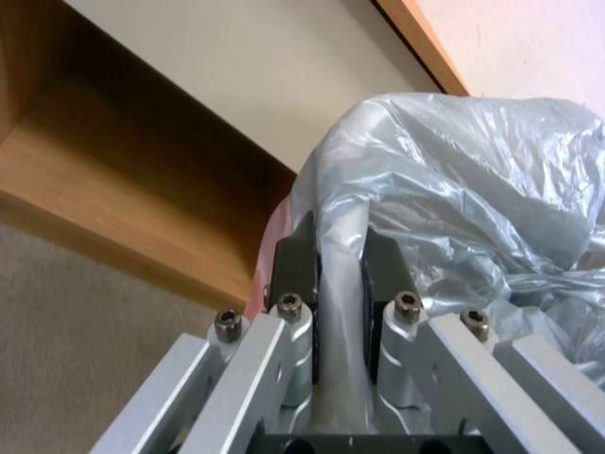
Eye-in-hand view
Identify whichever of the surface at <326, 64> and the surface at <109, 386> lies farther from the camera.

surface at <109, 386>

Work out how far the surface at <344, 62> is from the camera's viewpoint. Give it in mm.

268

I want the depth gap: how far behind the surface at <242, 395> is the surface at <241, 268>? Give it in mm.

446

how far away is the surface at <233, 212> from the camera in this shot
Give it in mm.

555

